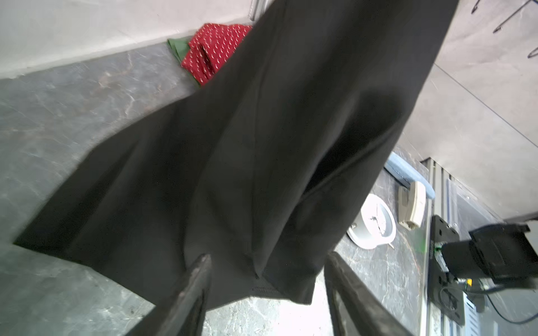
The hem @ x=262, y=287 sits 7.6 in from the gripper's fingertips.
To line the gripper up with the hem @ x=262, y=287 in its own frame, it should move 0.3 in left and 6.7 in down.
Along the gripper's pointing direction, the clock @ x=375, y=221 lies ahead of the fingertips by 7.6 in.
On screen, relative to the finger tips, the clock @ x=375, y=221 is higher.
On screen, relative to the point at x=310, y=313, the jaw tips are higher.
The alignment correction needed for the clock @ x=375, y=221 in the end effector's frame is 7.6 in right and 6.1 in down.
